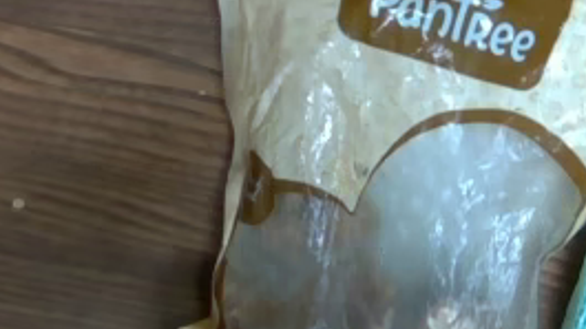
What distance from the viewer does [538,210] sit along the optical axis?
9.09 inches

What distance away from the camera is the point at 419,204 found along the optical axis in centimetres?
22.4

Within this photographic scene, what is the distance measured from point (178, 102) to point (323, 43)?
6.3 cm

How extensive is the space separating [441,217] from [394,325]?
0.037 m

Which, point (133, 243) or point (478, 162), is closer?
point (478, 162)

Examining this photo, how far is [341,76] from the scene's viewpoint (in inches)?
8.41

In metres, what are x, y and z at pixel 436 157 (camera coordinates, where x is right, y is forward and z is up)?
(0.045, 0.225, 0.002)

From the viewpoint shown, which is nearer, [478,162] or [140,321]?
[478,162]

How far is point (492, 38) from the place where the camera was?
8.61 inches

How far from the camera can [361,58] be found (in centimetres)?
21.4

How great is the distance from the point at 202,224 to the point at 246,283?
3.7 centimetres

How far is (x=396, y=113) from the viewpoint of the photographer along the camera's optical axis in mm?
220

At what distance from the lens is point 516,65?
222mm

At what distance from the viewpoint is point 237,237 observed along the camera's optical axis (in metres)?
0.227

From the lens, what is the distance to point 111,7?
247 mm

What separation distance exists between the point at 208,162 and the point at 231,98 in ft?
0.093

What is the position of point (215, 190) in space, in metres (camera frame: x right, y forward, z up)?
(-0.027, 0.253, -0.010)

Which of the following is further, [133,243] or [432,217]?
[133,243]

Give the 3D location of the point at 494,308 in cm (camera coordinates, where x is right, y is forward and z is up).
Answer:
(6.5, 22.8, -4.7)

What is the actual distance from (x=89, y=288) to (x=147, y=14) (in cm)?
9.9
